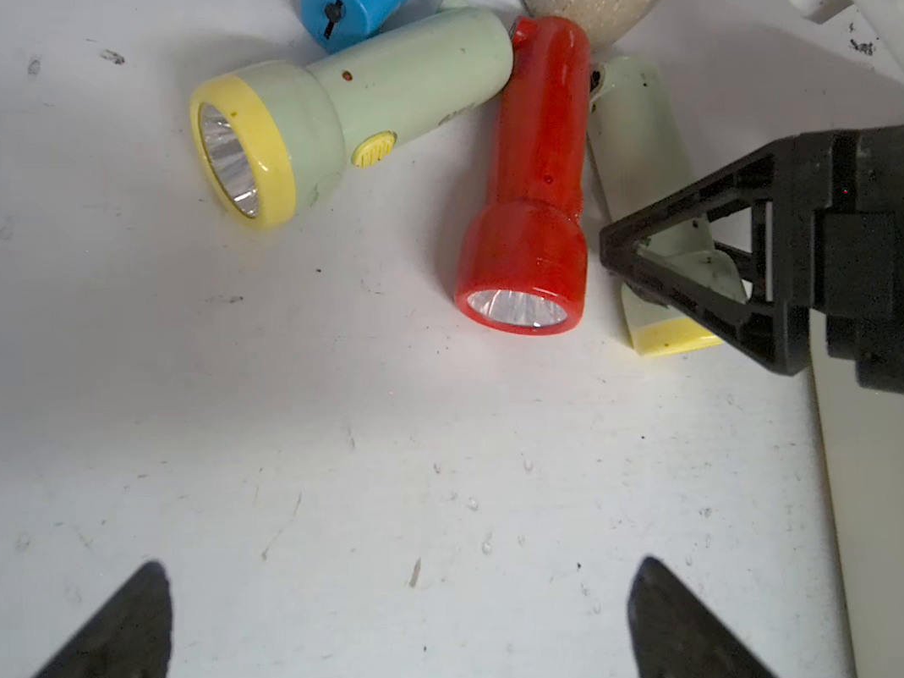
You're trying to reach the red flashlight at 522,265. Move left or right?
(1) right (2) left

1

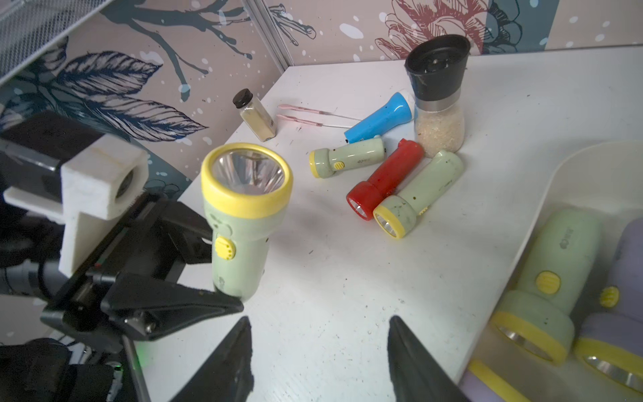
You're trying to reach the pale green flashlight at 246,175. Move left or right?
(1) left (2) right

1

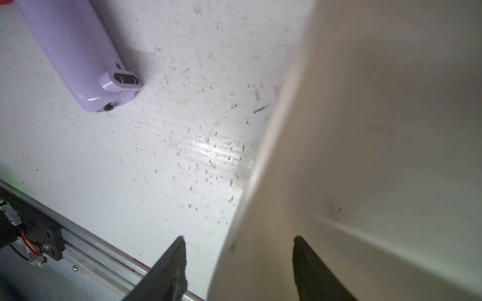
You're trying to reach the lilac flashlight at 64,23. Move left or right?
(1) left (2) right

1

